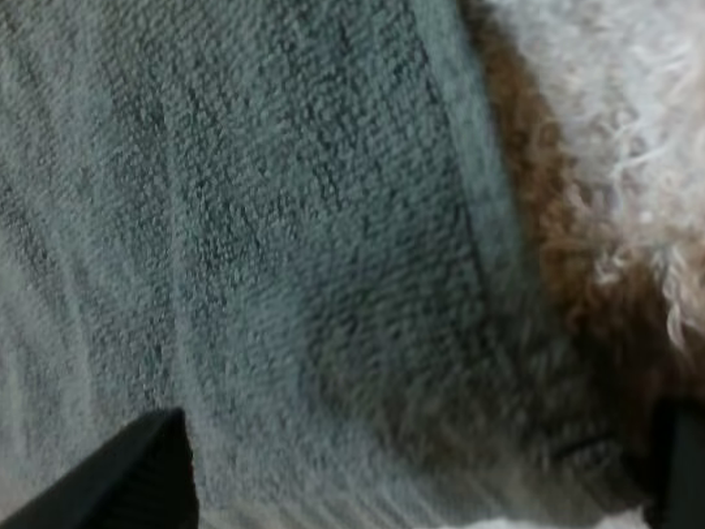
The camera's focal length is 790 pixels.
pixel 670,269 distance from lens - 11cm
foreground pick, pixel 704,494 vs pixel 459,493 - Pixel 704,494
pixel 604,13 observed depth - 11cm
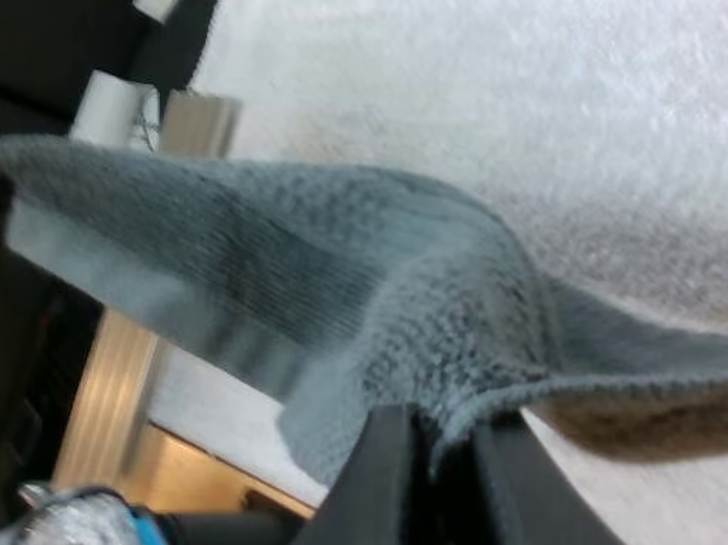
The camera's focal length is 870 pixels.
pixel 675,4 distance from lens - 45cm
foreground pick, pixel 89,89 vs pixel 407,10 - Pixel 407,10
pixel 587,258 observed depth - 45cm
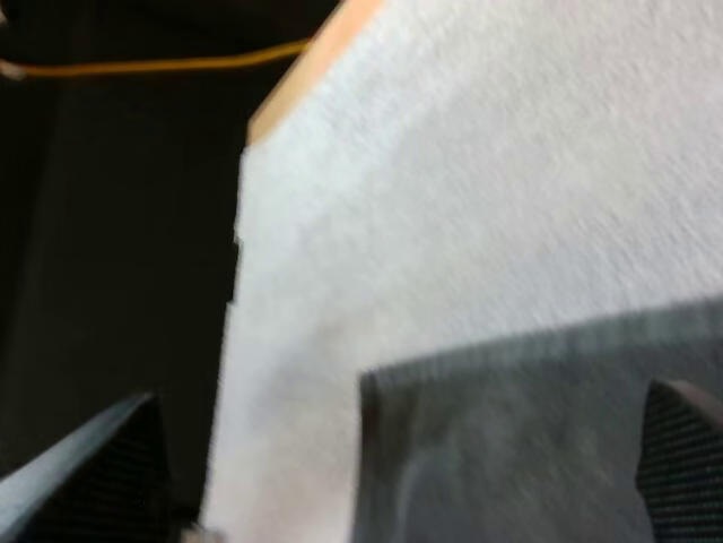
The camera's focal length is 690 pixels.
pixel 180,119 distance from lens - 111cm
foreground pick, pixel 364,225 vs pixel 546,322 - Pixel 546,322
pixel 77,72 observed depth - 107cm
